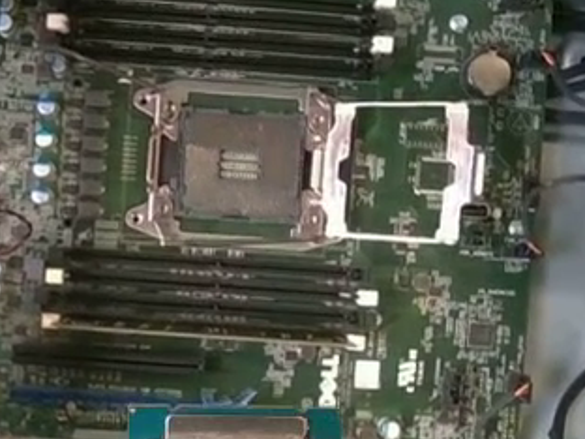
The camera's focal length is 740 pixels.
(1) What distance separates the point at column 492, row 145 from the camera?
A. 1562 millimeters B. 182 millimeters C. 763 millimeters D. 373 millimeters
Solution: D. 373 millimeters
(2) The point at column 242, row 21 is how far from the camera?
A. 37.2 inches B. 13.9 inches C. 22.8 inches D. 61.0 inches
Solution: B. 13.9 inches
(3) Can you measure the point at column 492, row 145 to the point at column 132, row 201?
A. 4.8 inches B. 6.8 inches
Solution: B. 6.8 inches
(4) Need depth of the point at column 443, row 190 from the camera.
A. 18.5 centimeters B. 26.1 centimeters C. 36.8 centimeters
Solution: C. 36.8 centimeters
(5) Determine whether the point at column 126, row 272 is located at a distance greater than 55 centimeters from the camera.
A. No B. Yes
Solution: A. No
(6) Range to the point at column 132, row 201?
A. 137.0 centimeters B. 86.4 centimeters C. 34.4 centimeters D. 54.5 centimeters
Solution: C. 34.4 centimeters
